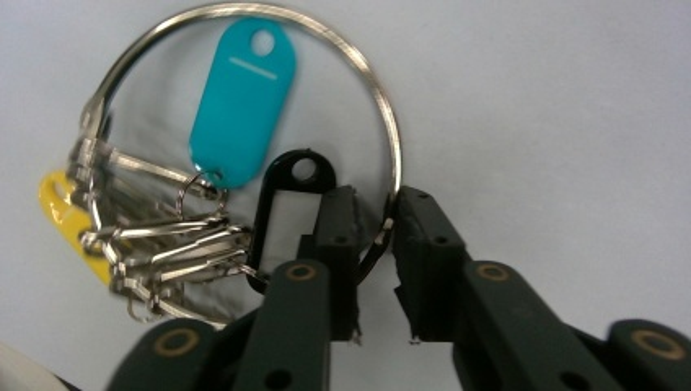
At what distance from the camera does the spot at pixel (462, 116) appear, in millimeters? The camera is 100 mm from the spot at pixel (462, 116).
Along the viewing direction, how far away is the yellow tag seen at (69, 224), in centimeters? It's about 10.9 cm away.
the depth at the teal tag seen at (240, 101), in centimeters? Close to 9.5 cm.
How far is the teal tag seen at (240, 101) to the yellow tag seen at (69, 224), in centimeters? About 6.8 cm, straight-line.
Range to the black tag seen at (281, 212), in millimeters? That's 107 mm.
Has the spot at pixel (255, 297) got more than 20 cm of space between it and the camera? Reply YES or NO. NO
